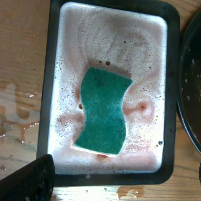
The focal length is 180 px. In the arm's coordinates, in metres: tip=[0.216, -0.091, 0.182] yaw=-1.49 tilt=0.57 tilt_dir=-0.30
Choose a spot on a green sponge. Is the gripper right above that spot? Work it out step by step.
Green sponge: at (104, 110)
Going straight down, the gripper lands at: (98, 131)
Error right in the picture ≈ 0.007 m
Error up in the picture ≈ 0.030 m
Picture right, in the arm's axes = (cos(yaw), sin(yaw)) = (cos(-1.49), sin(-1.49)) = (0.081, -0.997)
Picture up, in the arm's axes = (-sin(yaw), cos(yaw)) = (0.997, 0.081)
Move = error right * picture right + error up * picture up = 0.007 * (0.081, -0.997) + 0.030 * (0.997, 0.081) = (0.030, -0.005) m
New position = tip + move = (0.216, -0.091) + (0.030, -0.005) = (0.246, -0.096) m
Length of the move = sqrt(0.030^2 + (-0.005)^2) = 0.030 m
Lined up (within 0.02 m)? 0.030 >= 0.02, so no
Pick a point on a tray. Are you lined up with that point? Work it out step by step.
Tray: at (149, 134)
Going straight down, the gripper lands at: (98, 131)
Error right in the picture ≈ 0.081 m
Error up in the picture ≈ -0.007 m
Picture right, in the arm's axes = (cos(yaw), sin(yaw)) = (cos(-1.49), sin(-1.49)) = (0.081, -0.997)
Picture up, in the arm's axes = (-sin(yaw), cos(yaw)) = (0.997, 0.081)
Move = error right * picture right + error up * picture up = 0.081 * (0.081, -0.997) + (-0.007) * (0.997, 0.081) = (0.000, -0.081) m
New position = tip + move = (0.216, -0.091) + (0.000, -0.081) = (0.216, -0.172) m
Length of the move = sqrt(0.000^2 + (-0.081)^2) = 0.081 m
Lined up (within 0.02 m)? 0.081 >= 0.02, so no
